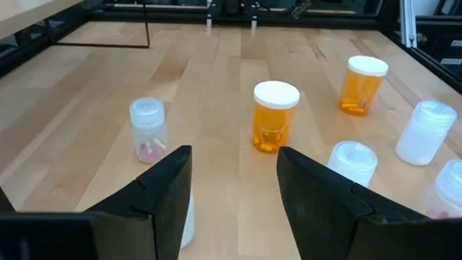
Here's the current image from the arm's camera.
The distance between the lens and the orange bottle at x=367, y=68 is 33.4 cm.
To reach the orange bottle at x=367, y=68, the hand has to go right.
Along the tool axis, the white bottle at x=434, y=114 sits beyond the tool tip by 14.7 cm.
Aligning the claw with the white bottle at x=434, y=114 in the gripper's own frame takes 19.9 cm to the right and 3.6 cm down.
